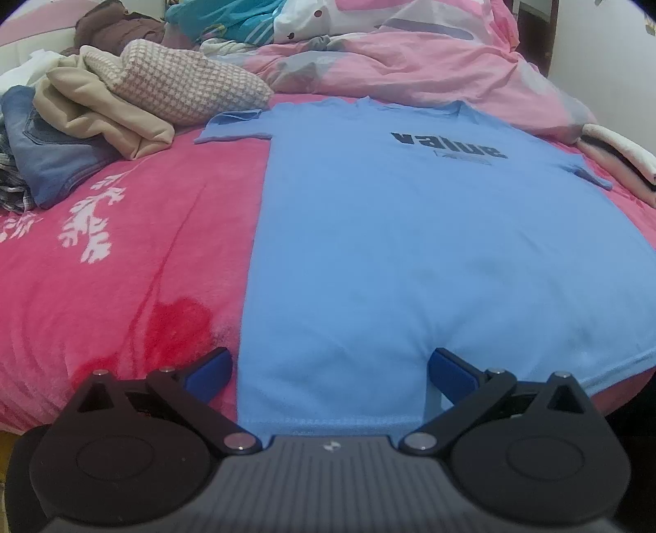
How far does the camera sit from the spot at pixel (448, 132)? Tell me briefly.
Somewhere near 43 cm.

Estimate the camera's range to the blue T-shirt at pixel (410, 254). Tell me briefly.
Roughly 20 cm.

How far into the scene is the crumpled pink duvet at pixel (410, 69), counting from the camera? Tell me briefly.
55 cm, roughly.

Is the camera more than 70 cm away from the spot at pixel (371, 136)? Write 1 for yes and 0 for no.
0

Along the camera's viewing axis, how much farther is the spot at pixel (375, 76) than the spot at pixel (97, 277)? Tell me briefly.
Roughly 37 cm farther from the camera.

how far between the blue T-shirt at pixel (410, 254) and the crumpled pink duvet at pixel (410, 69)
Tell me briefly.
59 cm

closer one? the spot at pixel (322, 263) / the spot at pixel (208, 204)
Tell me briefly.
Should be the spot at pixel (322, 263).

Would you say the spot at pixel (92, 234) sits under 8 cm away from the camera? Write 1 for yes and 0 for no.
0

